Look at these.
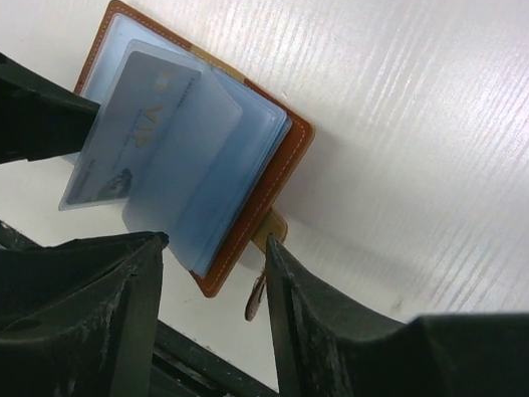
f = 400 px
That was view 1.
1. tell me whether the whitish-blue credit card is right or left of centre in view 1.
left
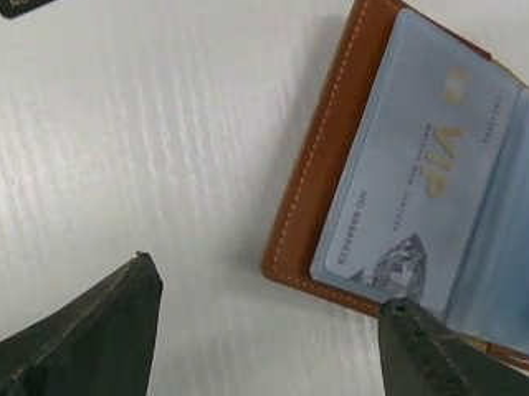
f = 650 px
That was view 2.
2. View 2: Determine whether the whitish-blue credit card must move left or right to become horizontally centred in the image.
left
